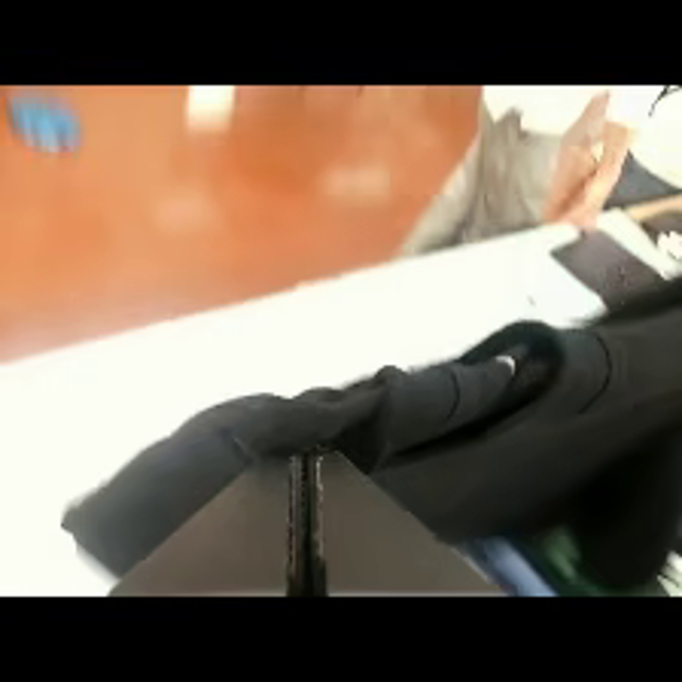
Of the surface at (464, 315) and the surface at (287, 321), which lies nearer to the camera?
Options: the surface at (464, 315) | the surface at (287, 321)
the surface at (287, 321)
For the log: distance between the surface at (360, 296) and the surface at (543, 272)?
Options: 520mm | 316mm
520mm
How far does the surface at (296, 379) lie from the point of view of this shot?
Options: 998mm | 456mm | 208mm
998mm
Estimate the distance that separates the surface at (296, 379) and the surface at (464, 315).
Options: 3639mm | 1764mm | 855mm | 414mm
414mm
